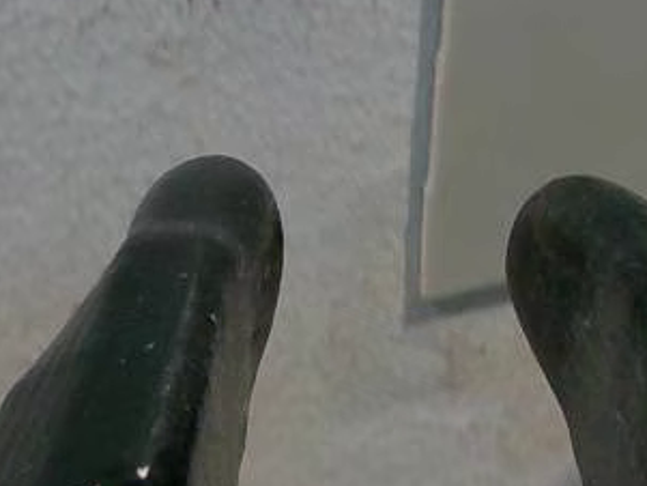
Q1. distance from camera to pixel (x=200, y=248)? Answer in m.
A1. 0.078 meters

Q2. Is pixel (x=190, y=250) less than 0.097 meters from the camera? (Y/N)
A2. Y

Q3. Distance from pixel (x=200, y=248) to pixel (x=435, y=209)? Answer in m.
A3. 0.113 meters

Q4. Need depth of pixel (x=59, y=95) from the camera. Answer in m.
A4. 0.146 meters

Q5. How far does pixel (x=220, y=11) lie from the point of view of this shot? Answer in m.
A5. 0.150 meters

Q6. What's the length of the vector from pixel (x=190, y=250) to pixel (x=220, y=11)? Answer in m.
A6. 0.084 meters

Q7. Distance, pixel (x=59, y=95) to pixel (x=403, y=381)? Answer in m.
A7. 0.103 meters

